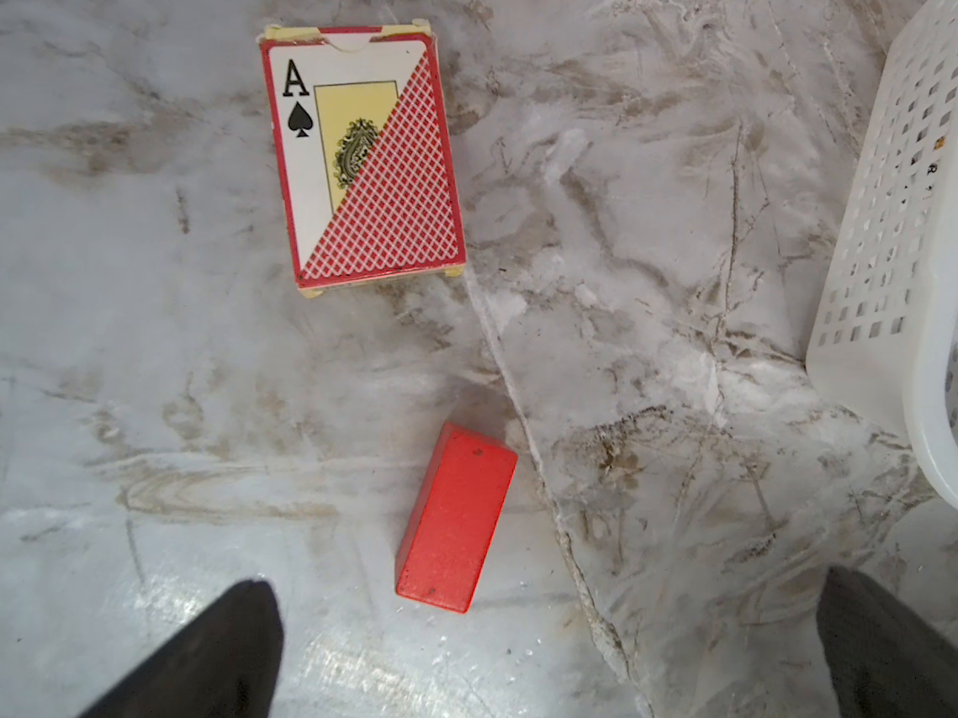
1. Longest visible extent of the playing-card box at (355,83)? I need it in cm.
around 9.2 cm
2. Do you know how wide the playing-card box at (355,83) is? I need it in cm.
Best guess: 6.3 cm.
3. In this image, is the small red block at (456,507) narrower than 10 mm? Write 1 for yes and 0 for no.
0
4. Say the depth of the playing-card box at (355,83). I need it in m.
I'd say 0.219 m.
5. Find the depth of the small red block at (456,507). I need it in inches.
8.2 in from the camera.
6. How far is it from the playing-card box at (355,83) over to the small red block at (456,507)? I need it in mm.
approx 155 mm
